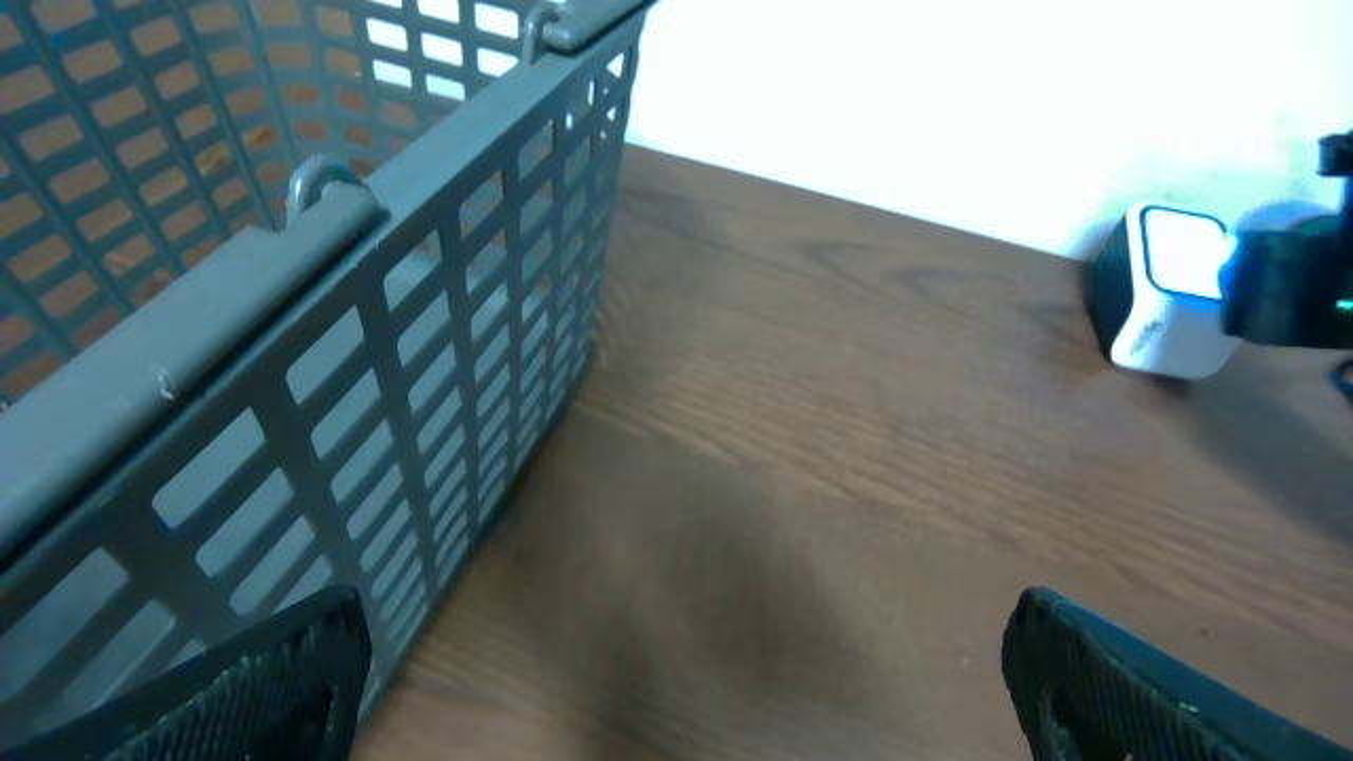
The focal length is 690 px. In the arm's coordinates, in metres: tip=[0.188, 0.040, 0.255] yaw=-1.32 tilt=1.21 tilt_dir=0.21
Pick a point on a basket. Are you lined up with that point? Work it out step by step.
Basket: pixel (280, 423)
Spot straight below the gripper: below the image
Offset right in the image ≈ -0.085 m
Offset up in the image ≈ 0.056 m
Image right, in the arm's axes = (cos(yaw), sin(yaw)) = (cos(-1.32), sin(-1.32)) = (0.248, -0.969)
Image up, in the arm's axes = (-sin(yaw), cos(yaw)) = (0.969, 0.248)
Move = offset right × image right + offset up × image up = -0.085 × (0.248, -0.969) + 0.056 × (0.969, 0.248) = (0.033, 0.096) m
Target = tip + move = (0.188, 0.040) + (0.033, 0.096) = (0.221, 0.136) m
Length of the move = √(0.033² + 0.096²) = 0.102 m
Lined up (within 0.02 m)? 0.102 ≥ 0.02, so no
